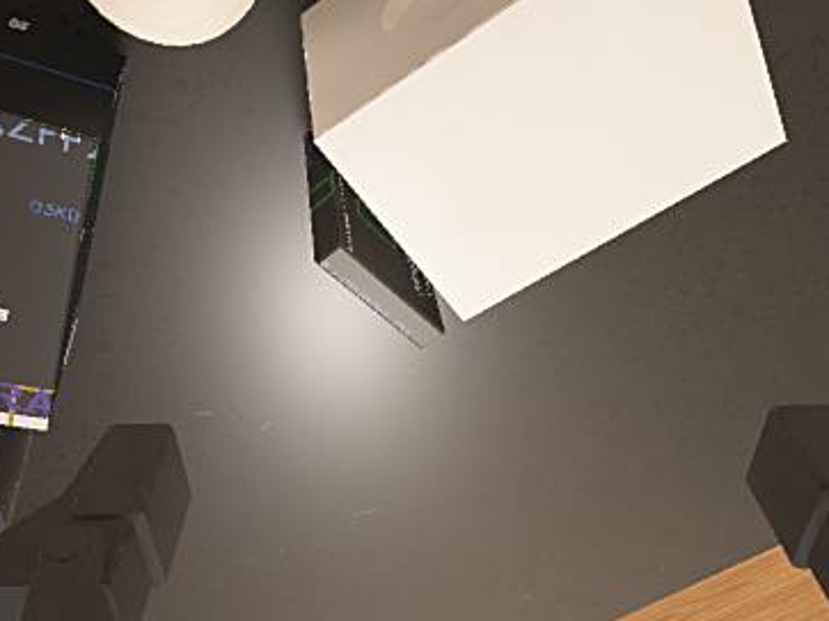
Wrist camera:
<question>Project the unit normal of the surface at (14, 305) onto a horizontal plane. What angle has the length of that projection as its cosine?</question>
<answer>90°</answer>
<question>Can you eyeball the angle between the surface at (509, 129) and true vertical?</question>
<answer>90°</answer>
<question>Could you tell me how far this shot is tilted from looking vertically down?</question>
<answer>42°</answer>
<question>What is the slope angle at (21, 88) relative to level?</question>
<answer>90°</answer>
